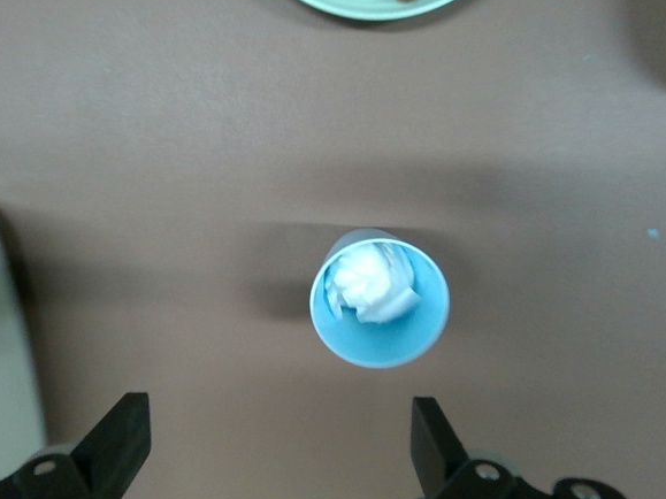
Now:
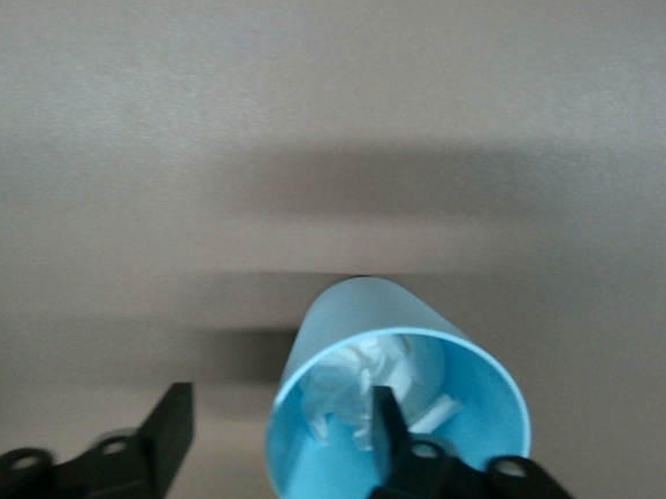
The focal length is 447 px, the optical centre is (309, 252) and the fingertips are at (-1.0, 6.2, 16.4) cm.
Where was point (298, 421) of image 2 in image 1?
[326, 306]
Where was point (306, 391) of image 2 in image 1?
[330, 288]
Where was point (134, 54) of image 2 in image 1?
[232, 88]
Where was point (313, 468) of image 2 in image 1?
[335, 329]
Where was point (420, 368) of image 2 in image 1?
[396, 275]
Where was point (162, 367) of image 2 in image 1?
[237, 283]
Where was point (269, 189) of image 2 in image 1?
[311, 172]
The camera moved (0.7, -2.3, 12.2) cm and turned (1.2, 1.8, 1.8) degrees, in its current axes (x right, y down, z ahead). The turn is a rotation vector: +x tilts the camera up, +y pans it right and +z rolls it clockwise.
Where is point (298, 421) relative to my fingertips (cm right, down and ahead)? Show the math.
Same point in image 1: (326, 306)
Lens distortion: small
Corrected for the turn = (326, 306) rotated by (-1.2, -1.8, -1.8) degrees = (314, 315)
Disparity in y = 315 - 421 = -106 px
Pixels from centre = 315 - 252 = 63 px
Depth = (focal length × move down - pixels from centre × move ahead) / disparity = (447 × (-2.3) - 63 × 12.2) / (-106) = (-1028.1 - 768.6) / (-106) = -1796.7 / (-106) = 16.9 cm
Right of the camera = (x - centre x) × depth / focal length = (298 - 309) × 16.9 / 447 = -0.4 cm
Down from the camera = (y - centre y) × depth / focal length = (421 - 252) × 16.9 / 447 = 6.4 cm
Offset = (right, down, depth) - fingertips = (-0.4, 6.4, 16.9) - (-1.0, 6.2, 16.4) = (0.6, 0.2, 0.5) cm
Between the fingers? maybe
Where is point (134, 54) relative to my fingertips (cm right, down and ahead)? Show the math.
Same point in image 1: (232, 88)
Lens distortion: small
Corrected for the turn = (232, 88) rotated by (-1.2, -1.8, -1.8) degrees = (213, 100)
Disparity in x = 213 - 134 = 79 px
Pixels from centre = 213 - 309 = -96 px
Depth = (focal length × move right - pixels from centre × move ahead) / disparity = (447 × 0.7 - (-96) × 12.2) / 79 = (312.9 - (-1171.2)) / 79 = 1484.1 / 79 = 18.8 cm
Right of the camera = (x - centre x) × depth / focal length = (134 - 309) × 18.8 / 447 = -7.4 cm
Down from the camera = (y - centre y) × depth / focal length = (54 - 252) × 18.8 / 447 = -8.3 cm
Offset = (right, down, depth) - fingertips = (-7.4, -8.3, 18.8) - (-1.0, 6.2, 16.4) = (-6.4, -14.5, 2.4) cm
Between the fingers? no
